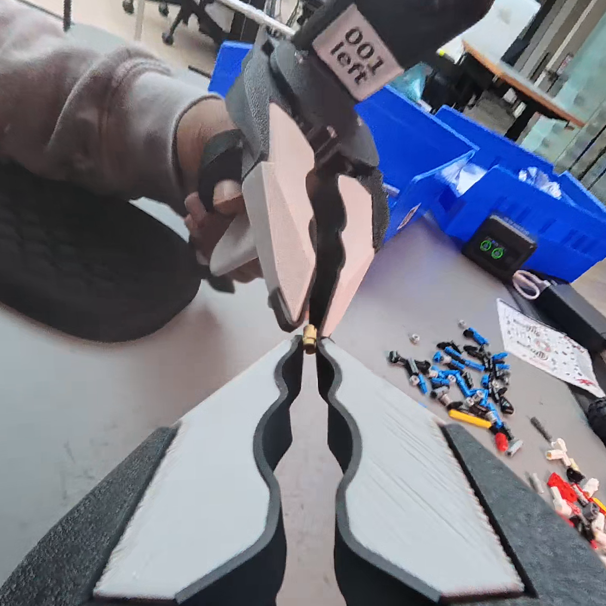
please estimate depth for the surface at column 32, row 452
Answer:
19 cm
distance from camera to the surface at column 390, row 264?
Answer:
50 cm
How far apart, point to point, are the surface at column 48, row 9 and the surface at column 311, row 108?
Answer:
315 cm
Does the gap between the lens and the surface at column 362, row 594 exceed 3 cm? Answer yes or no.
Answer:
yes
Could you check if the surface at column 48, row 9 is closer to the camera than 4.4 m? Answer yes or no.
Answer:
yes
